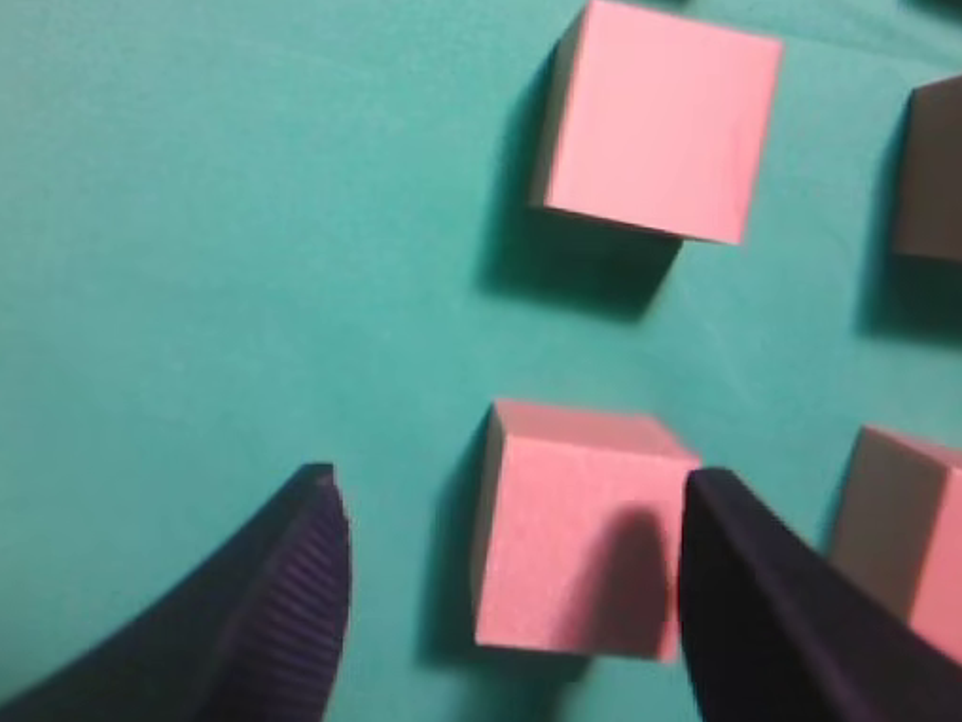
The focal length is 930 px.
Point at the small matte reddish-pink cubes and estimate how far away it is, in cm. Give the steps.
Position in the image: (659, 120)
Edge pixels: (632, 226), (678, 17)
Apparent size = √((678 - 632)² + (226 - 17)²) = 214 px
Actual size ≈ 3.1 cm
Distance from the camera = focal length × actual size / apparent size = 930 × 3.1 / 214 = 13.5 cm
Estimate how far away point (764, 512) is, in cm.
10.2
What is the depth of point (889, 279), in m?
0.169
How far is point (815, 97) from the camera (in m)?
0.167
